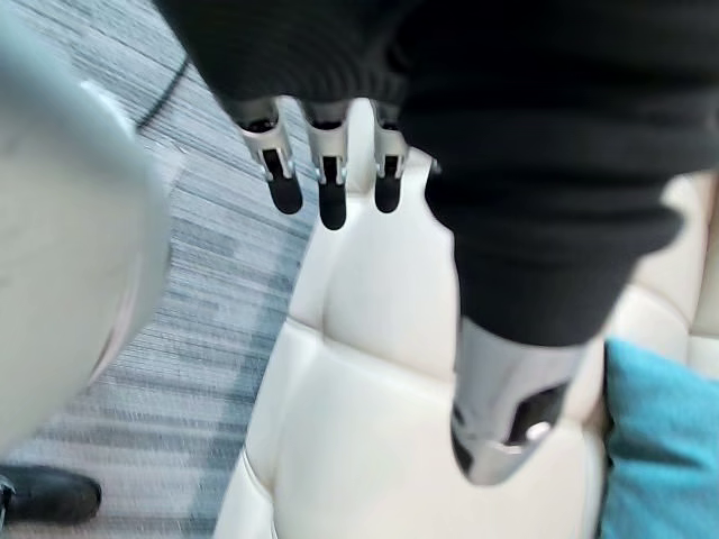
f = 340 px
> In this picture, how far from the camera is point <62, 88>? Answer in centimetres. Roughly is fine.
Approximately 13 centimetres.
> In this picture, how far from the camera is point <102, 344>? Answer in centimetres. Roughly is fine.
Approximately 17 centimetres.
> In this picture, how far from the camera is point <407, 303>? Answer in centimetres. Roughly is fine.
Approximately 31 centimetres.
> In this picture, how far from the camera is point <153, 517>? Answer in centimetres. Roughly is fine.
Approximately 48 centimetres.
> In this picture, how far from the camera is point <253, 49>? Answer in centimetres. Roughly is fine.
Approximately 6 centimetres.
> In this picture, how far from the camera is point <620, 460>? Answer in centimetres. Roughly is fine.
Approximately 36 centimetres.
